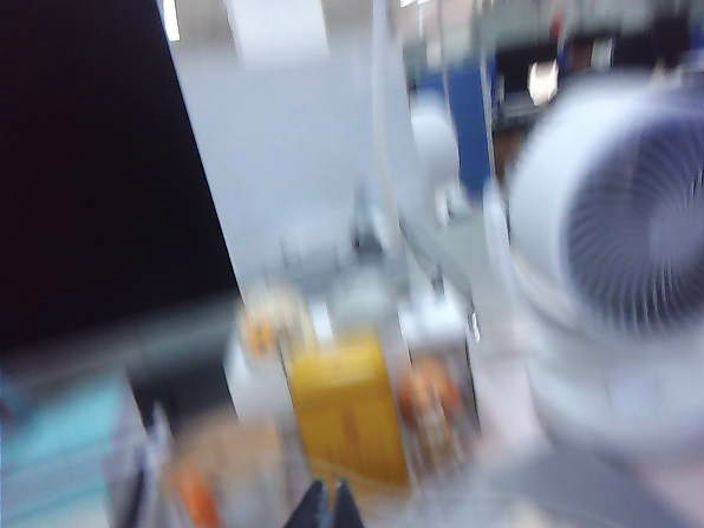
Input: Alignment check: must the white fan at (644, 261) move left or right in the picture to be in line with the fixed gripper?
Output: left
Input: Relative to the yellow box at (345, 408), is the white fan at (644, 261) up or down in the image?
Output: up
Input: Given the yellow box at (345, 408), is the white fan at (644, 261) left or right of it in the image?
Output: right
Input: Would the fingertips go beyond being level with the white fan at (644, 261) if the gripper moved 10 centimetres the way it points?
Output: no
